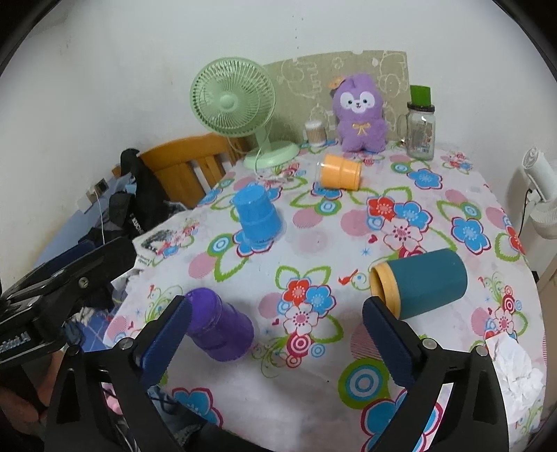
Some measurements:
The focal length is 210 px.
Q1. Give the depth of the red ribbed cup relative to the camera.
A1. not found

Q2. I'd like the distance from the camera to the surface at x=174, y=250.
A2. 410 mm

Q3. orange cup visible? (yes/no)
A3. yes

Q4. Would you say the purple cup lies more than 90 mm from where the camera is? (yes/no)
A4. yes

